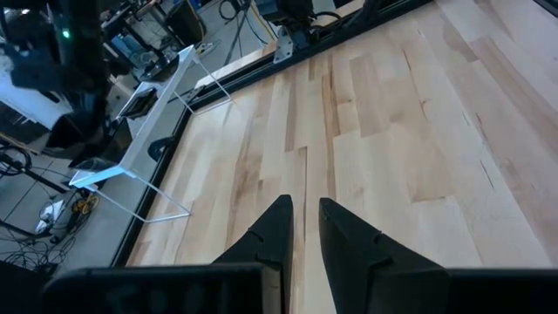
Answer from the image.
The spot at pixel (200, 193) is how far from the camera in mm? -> The camera's distance to the spot at pixel (200, 193) comes out to 530mm.
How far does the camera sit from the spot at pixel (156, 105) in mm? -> The spot at pixel (156, 105) appears at a camera distance of 490mm.
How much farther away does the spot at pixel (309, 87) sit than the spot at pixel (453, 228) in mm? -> The distance from the camera to the spot at pixel (309, 87) minus the distance to the spot at pixel (453, 228) comes out to 286mm.
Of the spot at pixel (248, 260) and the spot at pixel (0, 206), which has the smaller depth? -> Out of the spot at pixel (248, 260) and the spot at pixel (0, 206), closest to the camera is the spot at pixel (248, 260).
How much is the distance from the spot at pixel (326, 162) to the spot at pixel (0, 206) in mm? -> The distance separating the spot at pixel (326, 162) and the spot at pixel (0, 206) is roughly 4509mm.
